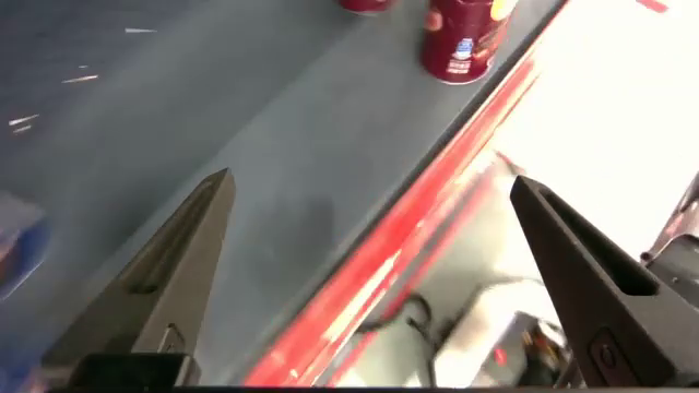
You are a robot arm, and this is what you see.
Q: Check if the surface at (276,157) is closer to camera than the surface at (255,358). Reply YES or NO.
A: NO
Q: From the camera's point of view, is the surface at (271,238) or the surface at (114,353) farther away?
A: That would be the surface at (271,238).
Q: How far away does the surface at (293,40) sit from the point where this was shot, in cm?
A: Roughly 36.7 cm from the viewpoint.
Q: What's the camera depth reading for the surface at (478,28), in cm?
A: Maybe 26.3 cm.
Q: Please tell me the depth of the surface at (127,357) as seen from the camera. Report lengths in cm.
A: About 6.3 cm from the camera.
Q: I'd like to know the distance between the surface at (114,353) and the surface at (255,358). Report lengths in cm.
A: About 20.4 cm.
